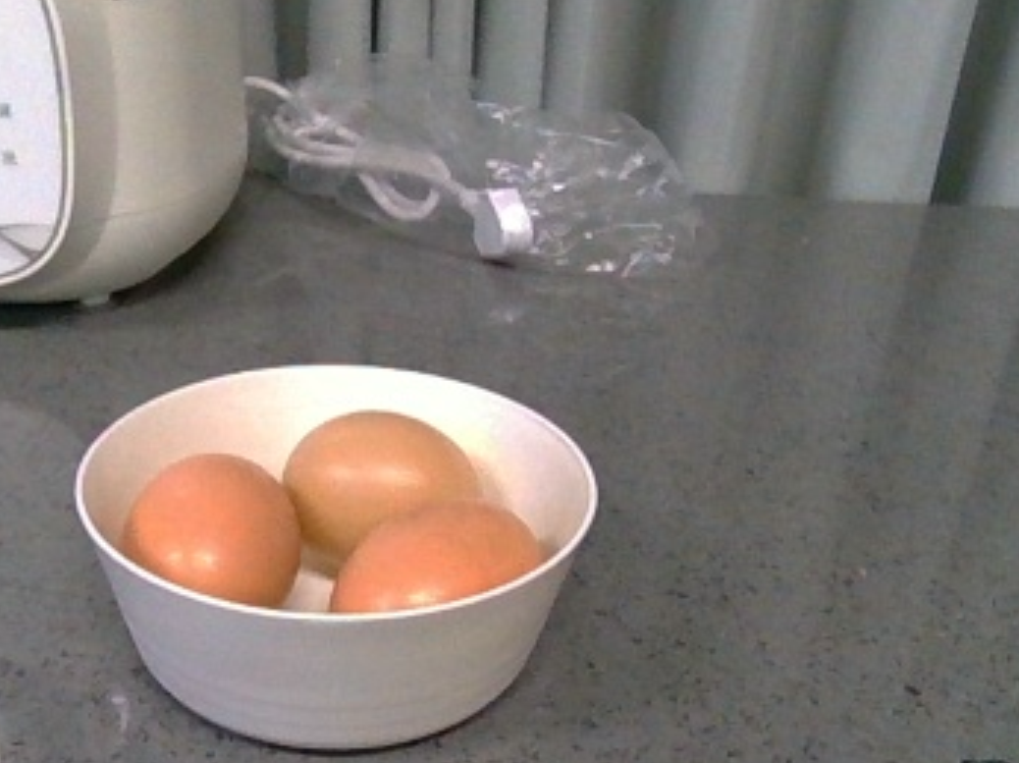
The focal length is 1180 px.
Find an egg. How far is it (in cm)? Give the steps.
Location: (213, 528)
Edge pixels: (139, 498), (298, 551)
Span in pixels = √((298 − 139)² + (551 − 498)²) = 168 px
Actual span ≈ 3.9 cm
Distance from the camera = focal length × actual span / span in pixels = 1180 × 3.9 / 168 = 27.4 cm
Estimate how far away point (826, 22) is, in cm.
64.9
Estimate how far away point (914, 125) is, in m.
0.654
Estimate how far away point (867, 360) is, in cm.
46.4
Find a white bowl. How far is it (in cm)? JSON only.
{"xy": [298, 676], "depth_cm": 23.4}
